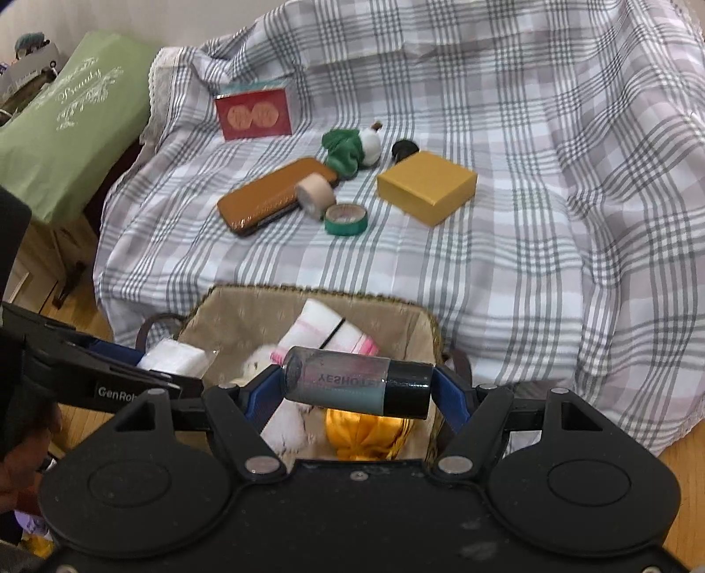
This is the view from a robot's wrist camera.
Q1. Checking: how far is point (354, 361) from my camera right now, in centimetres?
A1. 13.2

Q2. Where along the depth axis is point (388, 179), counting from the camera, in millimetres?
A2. 354

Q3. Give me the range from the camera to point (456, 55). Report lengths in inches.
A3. 15.9

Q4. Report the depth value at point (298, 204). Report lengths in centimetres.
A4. 38.4

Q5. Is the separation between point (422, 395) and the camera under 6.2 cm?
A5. No

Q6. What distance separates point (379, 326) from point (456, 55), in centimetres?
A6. 43.3

